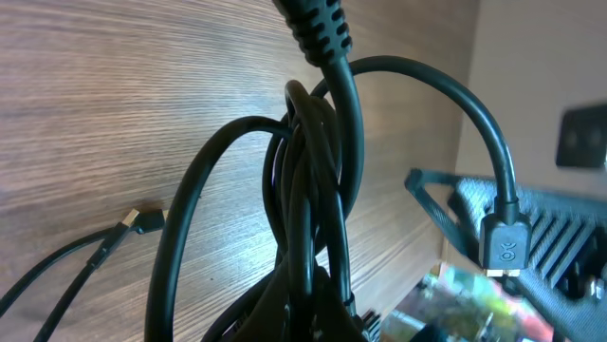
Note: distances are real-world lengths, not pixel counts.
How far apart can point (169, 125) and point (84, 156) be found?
59 mm

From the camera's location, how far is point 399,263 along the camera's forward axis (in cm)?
65.0

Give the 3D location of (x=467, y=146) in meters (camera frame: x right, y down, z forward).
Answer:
(0.417, -0.064, 0.784)

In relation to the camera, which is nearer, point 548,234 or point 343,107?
point 343,107

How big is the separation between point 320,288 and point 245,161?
9.14 inches

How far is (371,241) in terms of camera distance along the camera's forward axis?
0.53m

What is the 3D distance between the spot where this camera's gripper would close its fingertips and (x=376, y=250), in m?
0.48

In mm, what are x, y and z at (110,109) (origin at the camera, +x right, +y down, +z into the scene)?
(-130, -42, 205)

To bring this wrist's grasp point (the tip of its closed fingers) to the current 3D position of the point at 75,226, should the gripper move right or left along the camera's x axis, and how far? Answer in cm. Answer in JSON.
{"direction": "left", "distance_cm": 15.1}

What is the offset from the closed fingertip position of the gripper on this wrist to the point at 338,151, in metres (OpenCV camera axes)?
(0.012, -0.040, 0.007)

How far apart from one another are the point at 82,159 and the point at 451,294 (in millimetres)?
2775

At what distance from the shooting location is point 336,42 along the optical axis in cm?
8.2

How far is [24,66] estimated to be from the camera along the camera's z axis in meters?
0.17

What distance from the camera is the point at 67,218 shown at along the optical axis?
19.9cm

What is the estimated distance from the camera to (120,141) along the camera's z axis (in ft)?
0.70

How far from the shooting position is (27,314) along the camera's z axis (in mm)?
193

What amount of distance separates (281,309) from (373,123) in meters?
0.42

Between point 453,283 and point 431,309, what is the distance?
27.3cm

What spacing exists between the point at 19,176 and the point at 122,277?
0.10m

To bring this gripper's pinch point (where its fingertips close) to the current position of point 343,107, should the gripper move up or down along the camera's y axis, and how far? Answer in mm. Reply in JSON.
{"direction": "up", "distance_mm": 53}

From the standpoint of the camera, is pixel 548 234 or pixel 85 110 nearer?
pixel 548 234

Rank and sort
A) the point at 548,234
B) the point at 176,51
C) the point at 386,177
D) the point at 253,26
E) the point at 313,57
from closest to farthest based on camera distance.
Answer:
the point at 313,57
the point at 548,234
the point at 176,51
the point at 253,26
the point at 386,177

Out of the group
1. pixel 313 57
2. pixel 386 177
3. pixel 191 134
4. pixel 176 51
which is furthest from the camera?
pixel 386 177

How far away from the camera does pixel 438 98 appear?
627 millimetres

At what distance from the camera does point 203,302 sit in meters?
0.29

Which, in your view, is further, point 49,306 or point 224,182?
point 224,182

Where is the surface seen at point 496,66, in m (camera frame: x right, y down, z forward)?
(0.448, -0.246, 0.710)
